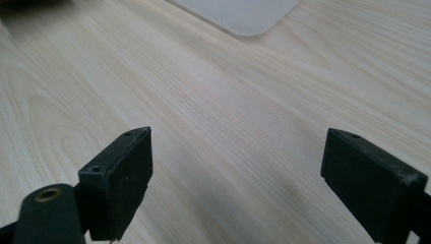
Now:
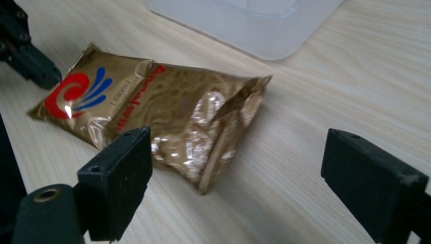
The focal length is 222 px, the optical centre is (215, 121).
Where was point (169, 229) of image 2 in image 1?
hidden
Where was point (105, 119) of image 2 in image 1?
moved
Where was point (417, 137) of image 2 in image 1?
[381, 122]
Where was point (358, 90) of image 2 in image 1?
[330, 74]
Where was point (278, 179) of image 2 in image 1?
[246, 162]
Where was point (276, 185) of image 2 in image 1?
[244, 168]
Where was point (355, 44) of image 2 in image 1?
[329, 27]
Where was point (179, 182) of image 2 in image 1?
hidden
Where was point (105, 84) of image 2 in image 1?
moved
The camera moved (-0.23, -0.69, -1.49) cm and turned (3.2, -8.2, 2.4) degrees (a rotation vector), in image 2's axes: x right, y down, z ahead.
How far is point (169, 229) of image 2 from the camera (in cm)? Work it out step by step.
Same point in image 1: hidden, so can't triangulate
Depth ≈ 13.9 cm
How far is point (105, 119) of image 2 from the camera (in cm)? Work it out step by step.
Same point in image 1: it moved, so can't triangulate
Depth ≈ 17.1 cm
